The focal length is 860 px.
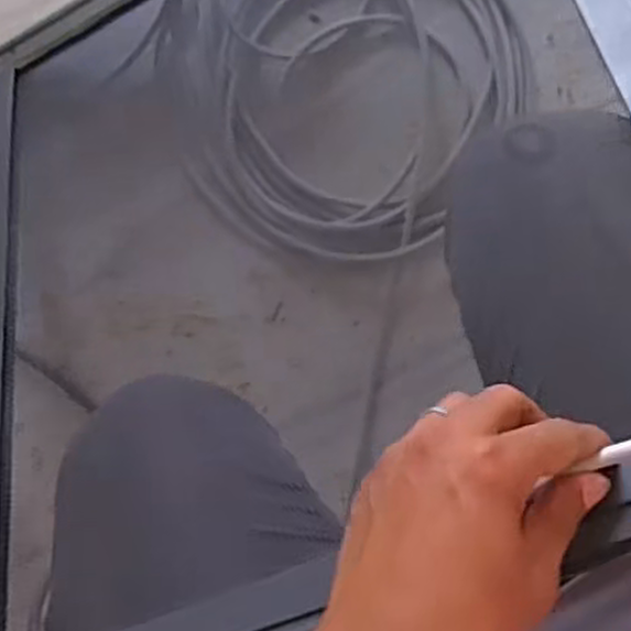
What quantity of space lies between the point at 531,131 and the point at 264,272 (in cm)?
34.2

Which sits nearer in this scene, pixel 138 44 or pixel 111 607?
pixel 111 607

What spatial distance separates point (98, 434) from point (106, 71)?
369mm

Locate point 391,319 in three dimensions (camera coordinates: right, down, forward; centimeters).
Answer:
(6.5, 0.4, 72.8)

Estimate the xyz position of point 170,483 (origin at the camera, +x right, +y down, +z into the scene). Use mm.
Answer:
(-80, 95, 496)

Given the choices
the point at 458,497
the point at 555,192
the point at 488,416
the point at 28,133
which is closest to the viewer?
the point at 458,497

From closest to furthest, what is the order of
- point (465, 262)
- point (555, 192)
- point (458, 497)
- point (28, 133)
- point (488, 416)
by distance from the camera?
point (458, 497) → point (488, 416) → point (555, 192) → point (465, 262) → point (28, 133)

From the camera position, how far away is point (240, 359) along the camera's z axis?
0.749m

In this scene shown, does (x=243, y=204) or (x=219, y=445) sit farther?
(x=243, y=204)

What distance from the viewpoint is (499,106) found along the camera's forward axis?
2.384 ft

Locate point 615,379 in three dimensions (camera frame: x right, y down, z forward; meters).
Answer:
(0.145, 0.031, 0.406)

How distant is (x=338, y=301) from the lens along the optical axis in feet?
2.439

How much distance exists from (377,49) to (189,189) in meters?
0.206

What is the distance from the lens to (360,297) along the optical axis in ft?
2.416

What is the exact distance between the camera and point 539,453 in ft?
0.994

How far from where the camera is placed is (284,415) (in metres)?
0.751

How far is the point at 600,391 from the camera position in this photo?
41.0 cm

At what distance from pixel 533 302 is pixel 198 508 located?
0.217 m

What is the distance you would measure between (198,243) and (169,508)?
31.8 centimetres

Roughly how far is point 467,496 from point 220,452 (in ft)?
0.814

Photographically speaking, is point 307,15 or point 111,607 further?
point 307,15

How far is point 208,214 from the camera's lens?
758mm

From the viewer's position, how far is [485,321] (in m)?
0.461
